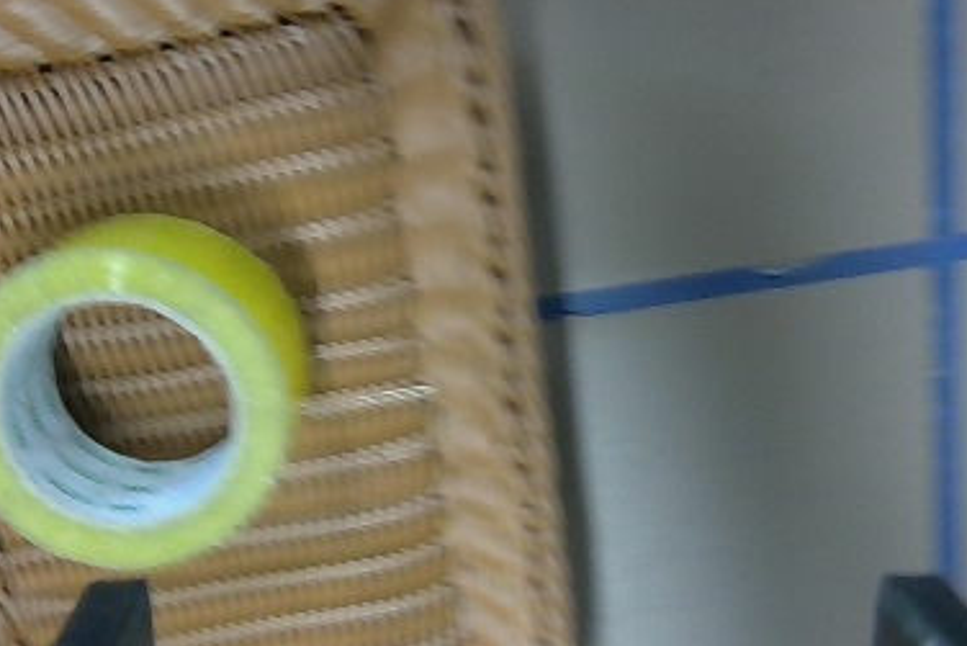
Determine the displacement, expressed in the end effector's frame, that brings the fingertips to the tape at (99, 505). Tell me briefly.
Move 5.0 in left, 3.0 in down and 9.2 in forward.

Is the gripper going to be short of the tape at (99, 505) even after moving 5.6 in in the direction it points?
Yes.

